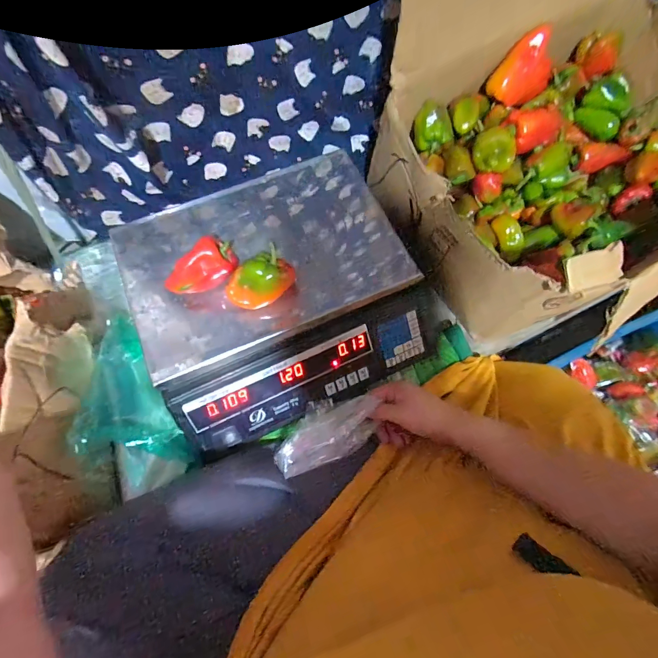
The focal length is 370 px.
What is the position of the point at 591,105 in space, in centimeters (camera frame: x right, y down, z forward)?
(43.5, -37.1, 60.9)

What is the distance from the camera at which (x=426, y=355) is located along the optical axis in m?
0.508

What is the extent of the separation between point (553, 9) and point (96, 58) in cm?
73.6

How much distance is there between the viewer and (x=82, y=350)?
1.459 ft

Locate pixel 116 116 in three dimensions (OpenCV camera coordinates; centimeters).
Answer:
(-24.1, -24.1, 41.5)

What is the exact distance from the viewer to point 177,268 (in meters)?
0.398

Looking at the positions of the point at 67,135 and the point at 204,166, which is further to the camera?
the point at 204,166

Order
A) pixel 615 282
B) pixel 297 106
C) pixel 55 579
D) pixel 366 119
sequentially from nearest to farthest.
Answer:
1. pixel 55 579
2. pixel 615 282
3. pixel 297 106
4. pixel 366 119

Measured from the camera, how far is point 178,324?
0.424m

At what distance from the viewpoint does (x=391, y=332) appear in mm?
474

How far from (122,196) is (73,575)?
447 mm

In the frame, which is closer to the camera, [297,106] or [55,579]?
[55,579]

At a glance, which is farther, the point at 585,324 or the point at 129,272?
the point at 585,324

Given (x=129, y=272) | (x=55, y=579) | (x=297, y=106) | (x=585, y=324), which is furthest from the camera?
(x=585, y=324)

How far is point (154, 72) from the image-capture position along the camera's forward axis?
401 mm

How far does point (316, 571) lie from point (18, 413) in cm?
30.7

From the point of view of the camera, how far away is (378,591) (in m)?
0.327

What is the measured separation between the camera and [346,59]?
492mm

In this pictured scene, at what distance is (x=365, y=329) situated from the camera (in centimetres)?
46.1

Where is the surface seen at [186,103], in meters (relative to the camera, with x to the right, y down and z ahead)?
(-0.173, -0.274, 0.447)

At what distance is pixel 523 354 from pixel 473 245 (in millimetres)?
557

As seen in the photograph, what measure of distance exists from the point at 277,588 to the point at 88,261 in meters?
0.512

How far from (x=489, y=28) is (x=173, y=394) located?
91.2cm
